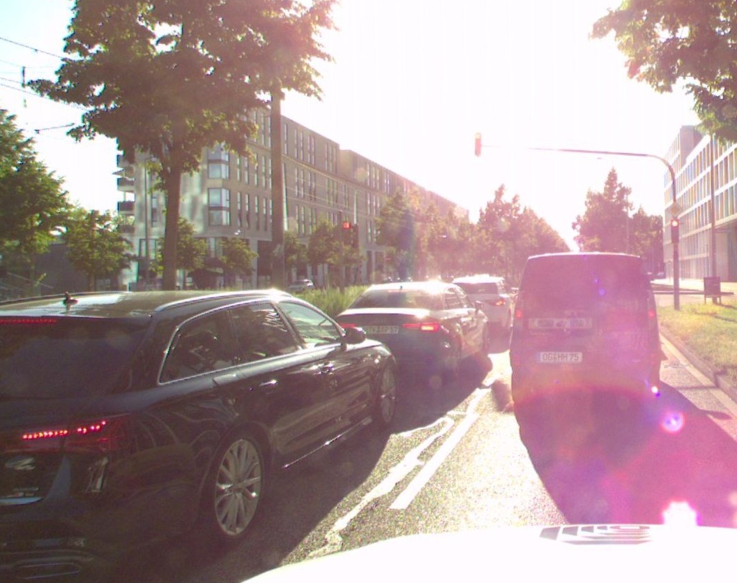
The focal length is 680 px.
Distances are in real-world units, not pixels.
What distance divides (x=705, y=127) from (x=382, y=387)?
10.9 m

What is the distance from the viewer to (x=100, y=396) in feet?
11.9

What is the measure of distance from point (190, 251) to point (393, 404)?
52075 millimetres

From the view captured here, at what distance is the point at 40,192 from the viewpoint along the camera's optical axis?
93.6 feet

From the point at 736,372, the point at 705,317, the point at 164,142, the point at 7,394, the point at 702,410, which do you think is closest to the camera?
the point at 7,394

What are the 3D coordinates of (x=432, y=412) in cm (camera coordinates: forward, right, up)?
(762, 77, -132)

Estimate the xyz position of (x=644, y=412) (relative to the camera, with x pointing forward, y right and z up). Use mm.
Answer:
(6828, 2955, -1313)

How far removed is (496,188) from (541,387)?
209 ft

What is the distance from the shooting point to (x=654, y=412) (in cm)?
683

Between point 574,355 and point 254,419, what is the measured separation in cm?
394

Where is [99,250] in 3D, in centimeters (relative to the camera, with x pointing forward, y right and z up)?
(5013, -1558, 265)

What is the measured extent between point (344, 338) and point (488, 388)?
3353 mm

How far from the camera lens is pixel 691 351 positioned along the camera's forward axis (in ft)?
35.7

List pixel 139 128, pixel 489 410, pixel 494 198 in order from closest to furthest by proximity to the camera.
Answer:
pixel 489 410
pixel 139 128
pixel 494 198

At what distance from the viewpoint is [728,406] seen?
684 centimetres

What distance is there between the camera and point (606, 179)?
6442 cm

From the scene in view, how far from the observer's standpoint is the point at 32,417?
3.70 m

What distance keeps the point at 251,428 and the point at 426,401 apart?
417cm

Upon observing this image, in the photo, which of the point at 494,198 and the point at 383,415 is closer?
the point at 383,415

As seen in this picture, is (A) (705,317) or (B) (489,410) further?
(A) (705,317)

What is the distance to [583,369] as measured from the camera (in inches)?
284

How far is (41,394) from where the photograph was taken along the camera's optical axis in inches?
147

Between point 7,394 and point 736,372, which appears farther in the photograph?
point 736,372
